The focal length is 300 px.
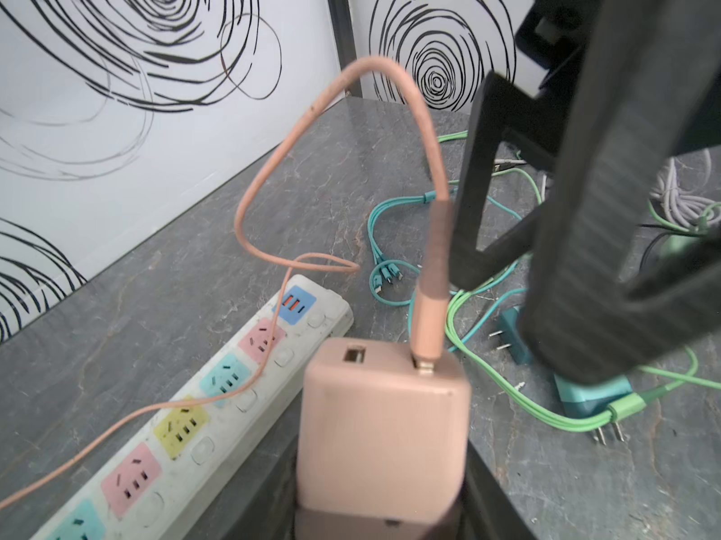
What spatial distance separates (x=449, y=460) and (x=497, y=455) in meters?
0.191

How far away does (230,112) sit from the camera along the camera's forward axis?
0.550 meters

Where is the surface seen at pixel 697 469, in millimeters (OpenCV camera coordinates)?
(227, 125, 186)

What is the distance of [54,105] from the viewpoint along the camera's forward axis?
1.306 feet

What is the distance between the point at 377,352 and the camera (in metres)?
0.078

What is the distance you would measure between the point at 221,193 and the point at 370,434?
0.531 metres

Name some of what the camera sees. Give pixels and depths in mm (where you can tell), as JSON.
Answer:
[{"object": "pink cable", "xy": [436, 261]}, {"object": "pink plug", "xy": [382, 421], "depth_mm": 68}]

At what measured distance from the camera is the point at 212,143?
1.787ft

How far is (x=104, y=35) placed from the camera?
0.409 m

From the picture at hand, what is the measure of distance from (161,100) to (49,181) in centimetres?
17.5

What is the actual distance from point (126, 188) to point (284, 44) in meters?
0.364

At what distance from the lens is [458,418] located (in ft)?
0.221

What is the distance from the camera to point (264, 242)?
1.373 ft

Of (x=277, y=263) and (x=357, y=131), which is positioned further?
(x=357, y=131)

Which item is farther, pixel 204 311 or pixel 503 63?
pixel 503 63

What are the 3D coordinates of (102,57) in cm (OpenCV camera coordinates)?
(-32.9, -25.5, 41.4)

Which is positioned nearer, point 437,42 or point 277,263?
point 277,263

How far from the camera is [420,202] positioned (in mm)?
407
